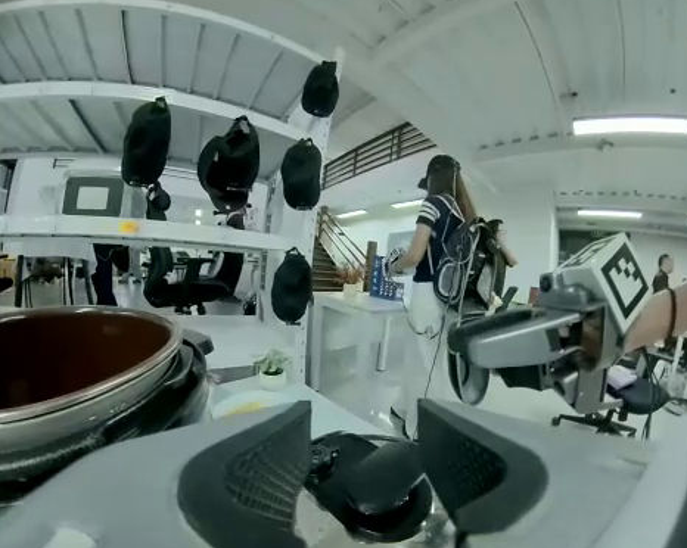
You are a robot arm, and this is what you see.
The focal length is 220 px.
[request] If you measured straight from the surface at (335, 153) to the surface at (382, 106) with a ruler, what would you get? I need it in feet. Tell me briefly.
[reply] ~7.7 feet
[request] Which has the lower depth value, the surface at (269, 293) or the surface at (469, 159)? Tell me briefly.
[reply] Closer: the surface at (269, 293)
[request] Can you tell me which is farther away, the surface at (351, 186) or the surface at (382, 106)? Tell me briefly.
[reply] I think the surface at (351, 186).
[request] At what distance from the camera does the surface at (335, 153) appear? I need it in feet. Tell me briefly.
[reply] It's roughly 18.6 feet from the lens.
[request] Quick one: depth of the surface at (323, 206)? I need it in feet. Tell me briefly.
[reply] About 21.2 feet from the camera.
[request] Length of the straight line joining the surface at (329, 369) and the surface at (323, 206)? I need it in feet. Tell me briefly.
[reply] Somewhere around 18.0 feet.
